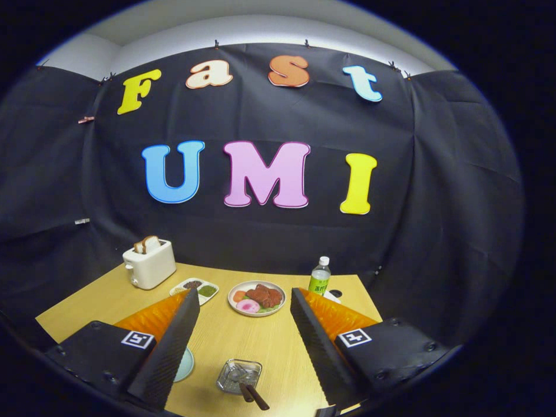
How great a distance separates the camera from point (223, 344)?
38.3 cm

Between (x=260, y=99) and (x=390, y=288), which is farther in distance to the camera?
(x=390, y=288)

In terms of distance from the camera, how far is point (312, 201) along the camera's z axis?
0.802 m

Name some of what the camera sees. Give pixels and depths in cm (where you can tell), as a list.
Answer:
- dark handle [255, 396]
- white toaster [149, 264]: 58.7 cm
- clear bottle [320, 275]
- plate [185, 364]
- small white tray [208, 291]: 63.1 cm

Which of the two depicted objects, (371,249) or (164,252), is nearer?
(164,252)

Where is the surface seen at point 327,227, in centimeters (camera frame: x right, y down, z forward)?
(22.1, 9.1, 82.9)

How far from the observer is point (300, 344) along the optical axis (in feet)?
1.320

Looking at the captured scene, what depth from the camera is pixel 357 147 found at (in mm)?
743

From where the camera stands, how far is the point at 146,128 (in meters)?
0.727

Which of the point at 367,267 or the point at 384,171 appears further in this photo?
the point at 367,267

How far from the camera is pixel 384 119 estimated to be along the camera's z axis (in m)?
0.703

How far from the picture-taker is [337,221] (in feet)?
2.702

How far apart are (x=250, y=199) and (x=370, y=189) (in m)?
0.532

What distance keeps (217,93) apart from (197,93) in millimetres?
107

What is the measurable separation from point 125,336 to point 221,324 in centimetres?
54.9

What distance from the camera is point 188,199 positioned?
80.7cm

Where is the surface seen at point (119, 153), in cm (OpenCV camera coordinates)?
(-85.3, -37.2, 75.7)

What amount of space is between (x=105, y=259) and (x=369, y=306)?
4.905 ft
